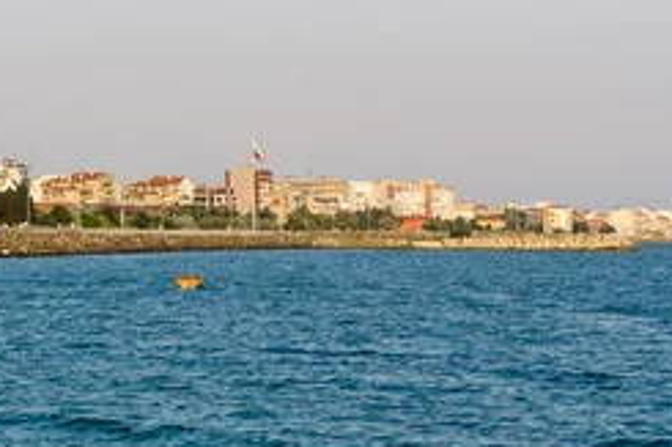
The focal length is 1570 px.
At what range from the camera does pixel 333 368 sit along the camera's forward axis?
39.9m

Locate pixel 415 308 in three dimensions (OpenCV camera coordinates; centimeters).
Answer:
(360, 391, 7250)

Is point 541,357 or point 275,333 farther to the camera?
point 275,333

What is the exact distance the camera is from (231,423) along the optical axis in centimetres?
2848

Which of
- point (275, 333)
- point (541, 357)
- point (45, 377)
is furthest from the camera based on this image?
point (275, 333)

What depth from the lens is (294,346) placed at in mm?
47281

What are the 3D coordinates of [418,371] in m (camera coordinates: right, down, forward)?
(2.06, 3.75, 40.03)

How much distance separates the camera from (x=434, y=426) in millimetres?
28935

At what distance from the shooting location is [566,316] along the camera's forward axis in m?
67.9

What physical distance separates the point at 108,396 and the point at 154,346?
1371cm

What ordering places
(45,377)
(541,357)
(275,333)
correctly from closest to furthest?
(45,377) < (541,357) < (275,333)

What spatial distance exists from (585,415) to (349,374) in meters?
8.51

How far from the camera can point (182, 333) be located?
5224 centimetres

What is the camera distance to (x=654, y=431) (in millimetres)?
29101

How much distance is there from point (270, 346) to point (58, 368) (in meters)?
10.3

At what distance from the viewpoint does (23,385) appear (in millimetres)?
34081

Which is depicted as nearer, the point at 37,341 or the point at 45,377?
the point at 45,377

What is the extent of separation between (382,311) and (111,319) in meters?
14.5

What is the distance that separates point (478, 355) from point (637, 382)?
25.2ft

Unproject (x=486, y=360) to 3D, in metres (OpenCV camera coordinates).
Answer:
(4.13, 3.79, 43.89)

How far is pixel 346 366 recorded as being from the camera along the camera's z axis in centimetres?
4084

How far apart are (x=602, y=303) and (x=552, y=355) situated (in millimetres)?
35617
